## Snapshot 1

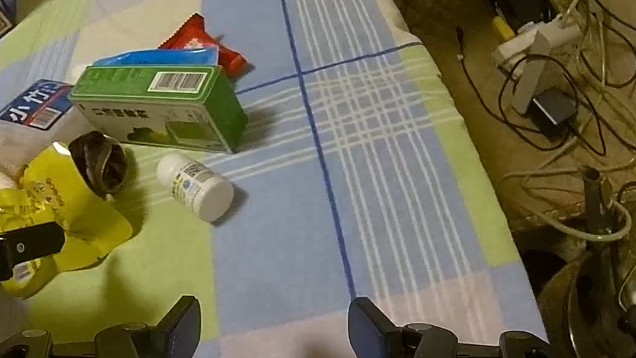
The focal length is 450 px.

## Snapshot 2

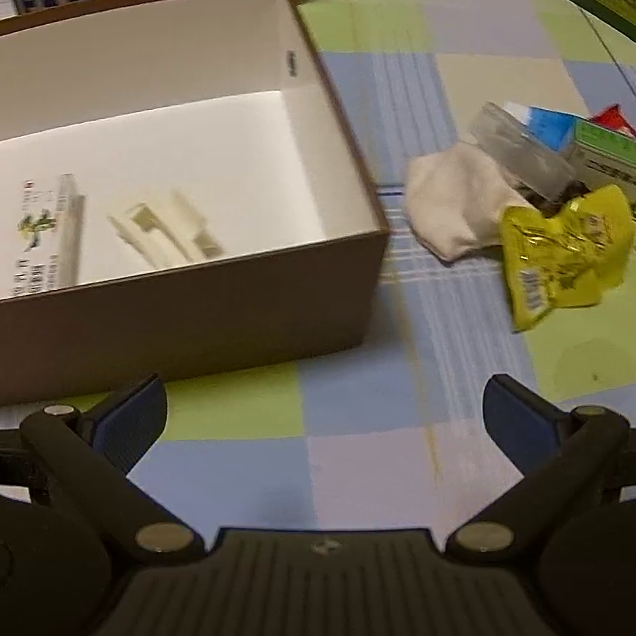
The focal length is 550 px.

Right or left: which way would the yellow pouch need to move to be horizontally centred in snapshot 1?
Right.
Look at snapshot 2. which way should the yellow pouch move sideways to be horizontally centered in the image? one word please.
Left.
